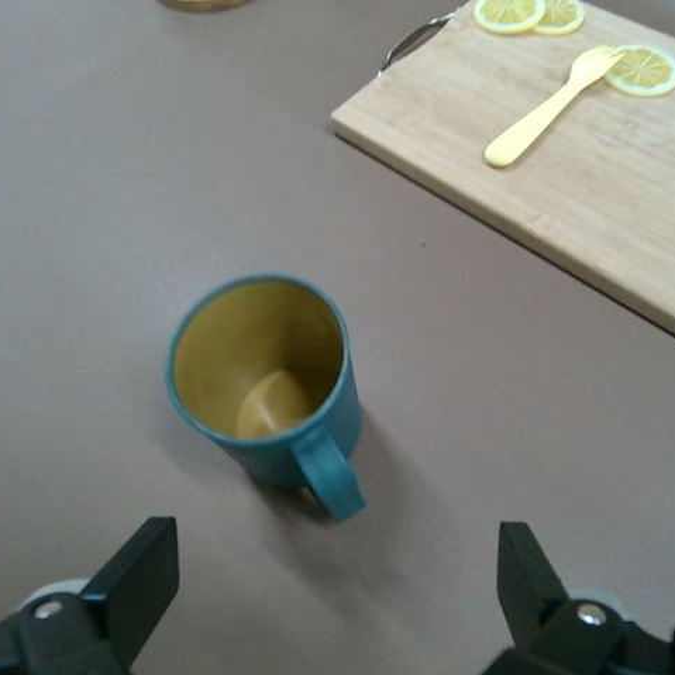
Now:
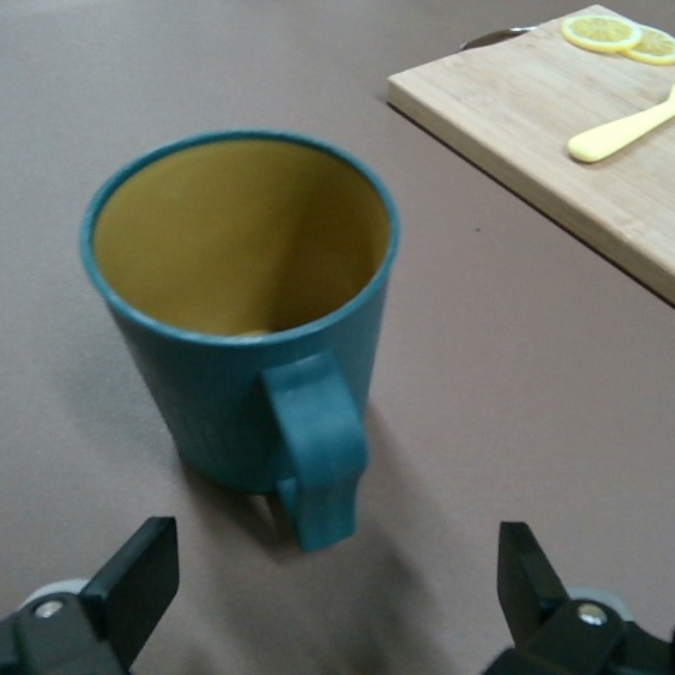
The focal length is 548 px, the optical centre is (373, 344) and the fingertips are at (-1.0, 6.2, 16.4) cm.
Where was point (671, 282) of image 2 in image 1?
[574, 264]
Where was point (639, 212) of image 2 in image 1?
[545, 205]
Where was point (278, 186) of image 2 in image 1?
[268, 302]
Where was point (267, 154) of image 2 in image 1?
[257, 289]
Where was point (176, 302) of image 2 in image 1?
[221, 373]
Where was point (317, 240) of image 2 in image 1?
[302, 322]
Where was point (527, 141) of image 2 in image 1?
[452, 155]
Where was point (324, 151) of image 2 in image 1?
[293, 283]
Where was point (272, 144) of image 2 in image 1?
[259, 284]
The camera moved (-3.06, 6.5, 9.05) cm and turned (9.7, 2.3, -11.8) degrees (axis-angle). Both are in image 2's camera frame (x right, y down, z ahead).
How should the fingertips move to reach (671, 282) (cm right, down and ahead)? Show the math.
Match in image 1: (574, 264)
Lens distortion: small
Corrected for the turn = (574, 264) rotated by (-9.7, -2.3, 11.8) degrees = (551, 397)
Disparity in x = 551 - 671 = -120 px
Pixels from centre = 551 - 373 = 178 px
Depth = (focal length * move right - pixels from centre * move ahead) / disparity = (548 * (-3.06) - 178 * 9.05) / (-120) = (-1676.88 - 1610.9) / (-120) = -3287.78 / (-120) = 27.4 cm
Right of the camera = (x - centre x) * depth / focal length = (671 - 373) * 27.4 / 548 = 14.9 cm
Down from the camera = (y - centre y) * depth / focal length = (282 - 344) * 27.4 / 548 = -3.1 cm
Offset = (right, down, depth) - fingertips = (14.9, -3.1, 27.4) - (-1.0, 6.2, 16.4) = (15.9, -9.3, 11.0) cm
If I closed now, would that point be between the fingertips? no
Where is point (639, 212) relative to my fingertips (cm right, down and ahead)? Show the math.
Match in image 1: (545, 205)
Lens distortion: small
Corrected for the turn = (545, 205) rotated by (-9.7, -2.3, 11.8) degrees = (532, 335)
Disparity in y = 335 - 212 = 123 px
Pixels from centre = 335 - 344 = -9 px
Depth = (focal length * move down - pixels from centre * move ahead) / disparity = (548 * 6.5 - (-9) * 9.05) / 123 = (3562 - (-81.45)) / 123 = 3643.45 / 123 = 29.6 cm
Right of the camera = (x - centre x) * depth / focal length = (639 - 373) * 29.6 / 548 = 14.4 cm
Down from the camera = (y - centre y) * depth / focal length = (212 - 344) * 29.6 / 548 = -7.1 cm
Offset = (right, down, depth) - fingertips = (14.4, -7.1, 29.6) - (-1.0, 6.2, 16.4) = (15.4, -13.3, 13.2) cm
If I closed now, would that point be between the fingertips? no
